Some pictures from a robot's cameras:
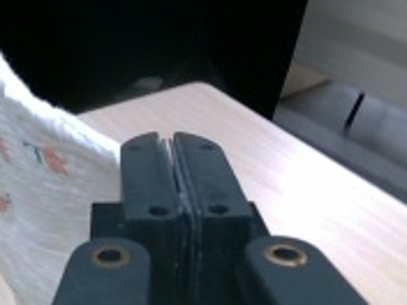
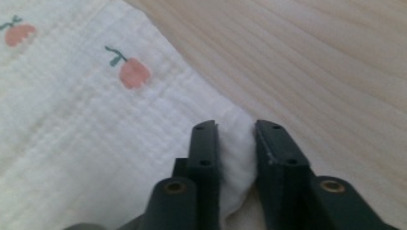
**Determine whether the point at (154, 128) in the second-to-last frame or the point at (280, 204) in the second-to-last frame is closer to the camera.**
The point at (280, 204) in the second-to-last frame.

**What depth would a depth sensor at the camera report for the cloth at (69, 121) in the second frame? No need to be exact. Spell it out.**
Five inches.

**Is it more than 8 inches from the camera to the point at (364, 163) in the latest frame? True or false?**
False.

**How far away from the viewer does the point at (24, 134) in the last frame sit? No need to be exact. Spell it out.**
Five inches.

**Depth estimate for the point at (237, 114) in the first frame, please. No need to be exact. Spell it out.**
Thirty inches.

